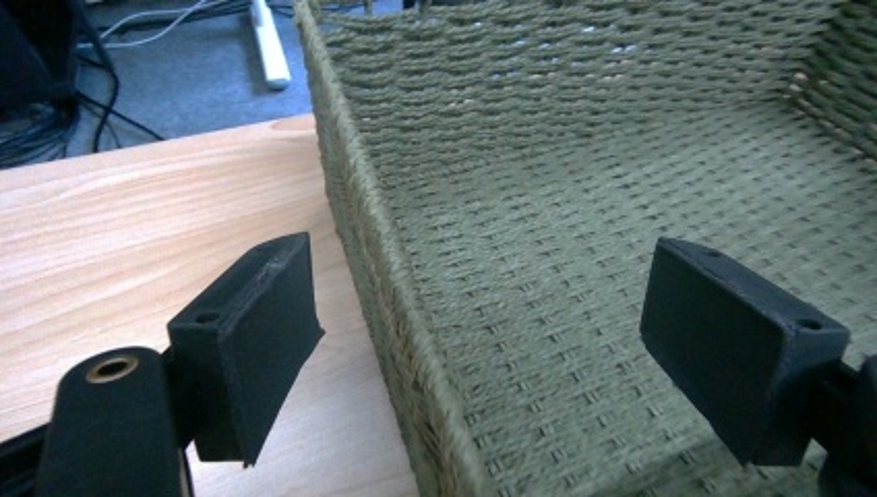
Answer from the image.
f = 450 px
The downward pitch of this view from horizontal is 52 degrees.
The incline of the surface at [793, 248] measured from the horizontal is 2 degrees.
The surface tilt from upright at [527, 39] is 4 degrees.
